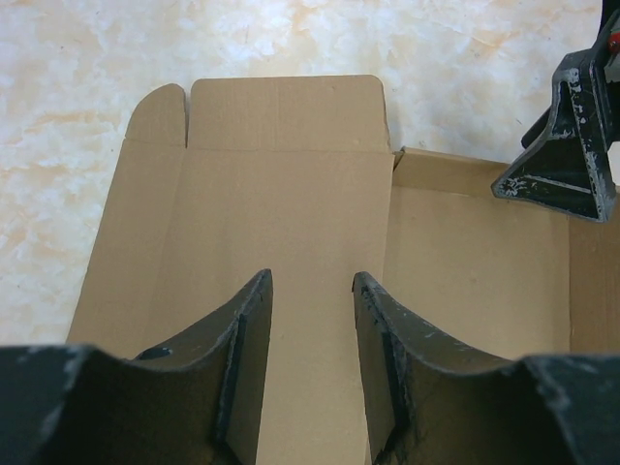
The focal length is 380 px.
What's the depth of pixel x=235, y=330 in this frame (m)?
0.089m.
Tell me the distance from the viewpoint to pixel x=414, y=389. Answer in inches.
2.4in.
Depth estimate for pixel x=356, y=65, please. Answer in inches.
14.7in.
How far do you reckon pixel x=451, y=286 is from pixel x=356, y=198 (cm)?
12.4cm.
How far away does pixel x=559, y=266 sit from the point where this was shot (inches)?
13.4in.
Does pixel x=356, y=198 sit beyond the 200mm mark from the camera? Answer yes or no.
Yes.
